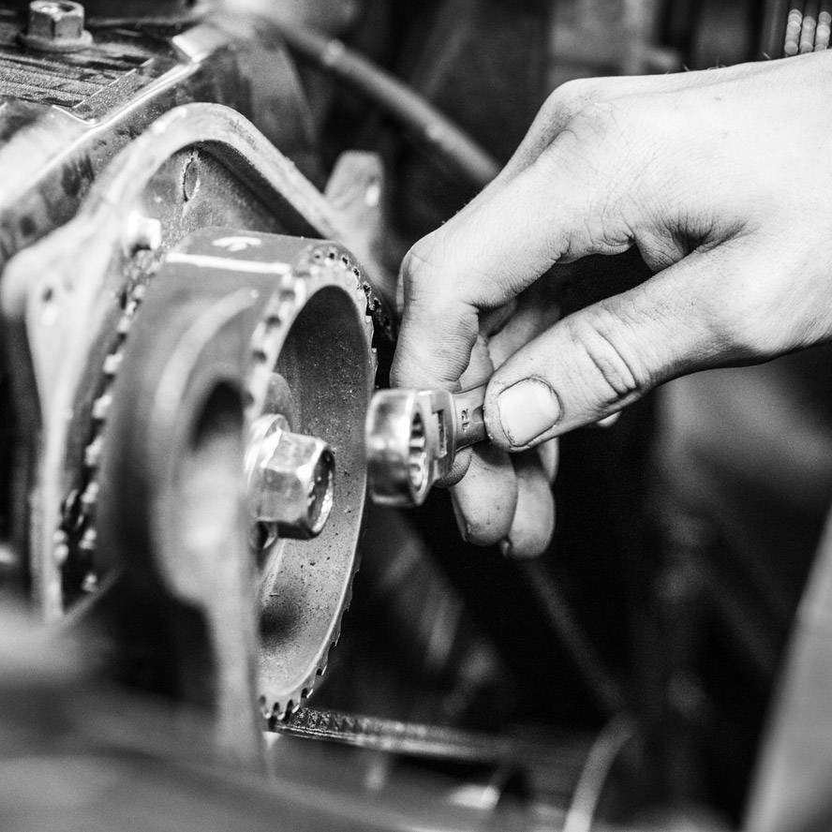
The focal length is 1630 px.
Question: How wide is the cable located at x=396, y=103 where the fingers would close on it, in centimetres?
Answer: Something like 1.1 centimetres.

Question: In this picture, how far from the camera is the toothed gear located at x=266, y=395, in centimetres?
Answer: 34.8 centimetres, roughly.

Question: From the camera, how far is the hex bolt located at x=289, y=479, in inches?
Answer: It's 13.2 inches away.

